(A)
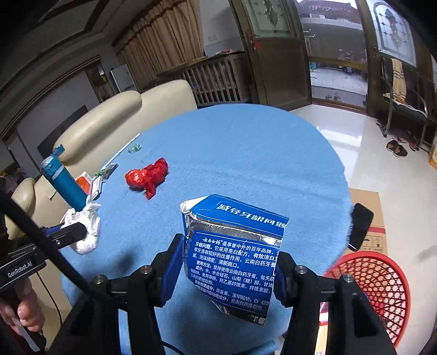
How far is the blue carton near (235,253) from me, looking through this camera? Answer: 9.2cm
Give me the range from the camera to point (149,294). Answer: 6.1cm
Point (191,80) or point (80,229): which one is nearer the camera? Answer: point (80,229)
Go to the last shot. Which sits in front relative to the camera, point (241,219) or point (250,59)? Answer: point (241,219)
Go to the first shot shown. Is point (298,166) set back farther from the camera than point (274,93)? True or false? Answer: false
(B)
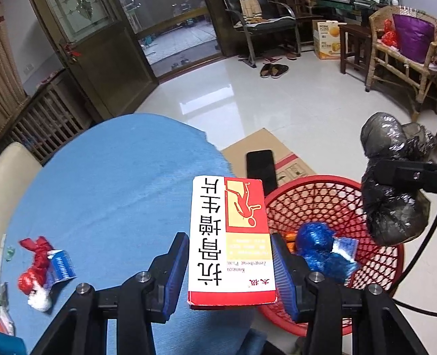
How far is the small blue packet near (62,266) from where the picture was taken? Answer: 26.0cm
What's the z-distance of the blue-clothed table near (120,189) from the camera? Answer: 35.6cm
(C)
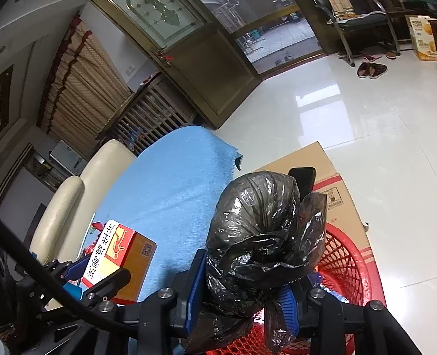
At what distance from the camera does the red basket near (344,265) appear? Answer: 21.5cm
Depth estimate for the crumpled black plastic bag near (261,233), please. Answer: 8.7cm
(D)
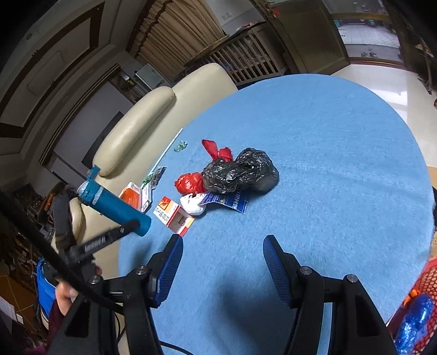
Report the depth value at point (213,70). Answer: 83.8cm
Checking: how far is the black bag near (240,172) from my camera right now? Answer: 23.7cm
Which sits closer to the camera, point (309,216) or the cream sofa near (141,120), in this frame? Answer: point (309,216)
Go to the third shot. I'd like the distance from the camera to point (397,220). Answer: 54.9cm
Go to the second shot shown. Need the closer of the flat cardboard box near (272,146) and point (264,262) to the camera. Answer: point (264,262)
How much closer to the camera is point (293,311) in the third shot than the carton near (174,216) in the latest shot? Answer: 23.6cm
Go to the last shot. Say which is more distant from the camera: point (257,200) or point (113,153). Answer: point (113,153)
